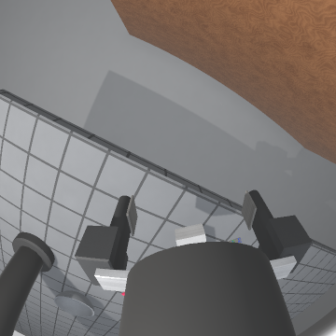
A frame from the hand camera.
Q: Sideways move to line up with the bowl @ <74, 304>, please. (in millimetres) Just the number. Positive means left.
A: +249
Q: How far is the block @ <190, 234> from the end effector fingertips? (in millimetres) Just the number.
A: 121
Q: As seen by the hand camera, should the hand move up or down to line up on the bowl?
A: down
